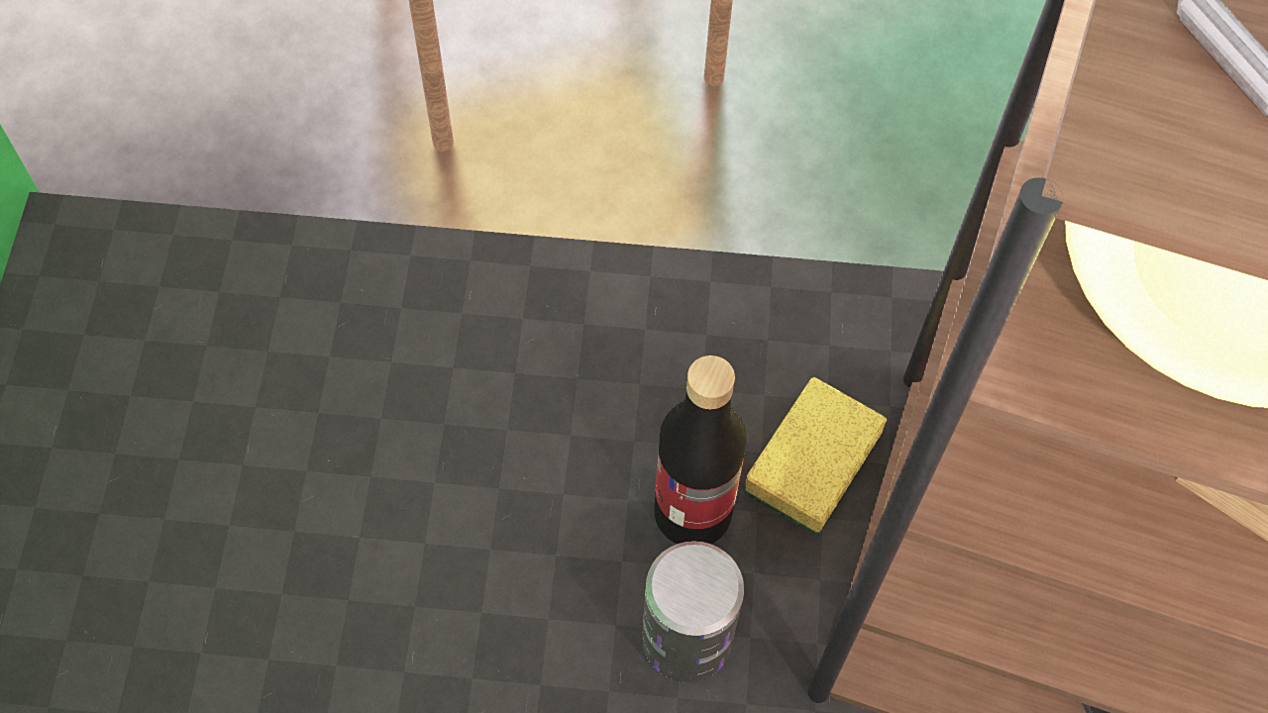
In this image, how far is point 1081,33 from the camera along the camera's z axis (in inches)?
31.50

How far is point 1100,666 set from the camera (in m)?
0.983

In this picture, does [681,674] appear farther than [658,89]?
No

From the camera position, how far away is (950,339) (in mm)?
902

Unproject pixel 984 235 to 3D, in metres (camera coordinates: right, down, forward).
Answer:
(0.207, -0.072, 0.935)

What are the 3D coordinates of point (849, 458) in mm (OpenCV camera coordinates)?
(163, 78, 1199)

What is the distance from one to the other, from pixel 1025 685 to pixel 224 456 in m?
0.627

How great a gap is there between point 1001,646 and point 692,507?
0.799 feet

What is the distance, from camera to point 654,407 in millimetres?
1250

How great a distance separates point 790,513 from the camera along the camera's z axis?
3.927 feet

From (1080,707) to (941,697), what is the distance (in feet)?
0.327

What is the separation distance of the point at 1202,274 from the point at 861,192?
4.456ft

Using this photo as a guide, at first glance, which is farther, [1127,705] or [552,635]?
[552,635]

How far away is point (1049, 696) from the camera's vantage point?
1138 millimetres

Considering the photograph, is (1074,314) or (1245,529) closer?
(1074,314)

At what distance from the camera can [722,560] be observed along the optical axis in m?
1.064

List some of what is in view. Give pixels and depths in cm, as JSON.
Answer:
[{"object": "sponge", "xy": [814, 456], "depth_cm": 120.0}]

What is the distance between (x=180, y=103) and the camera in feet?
6.971
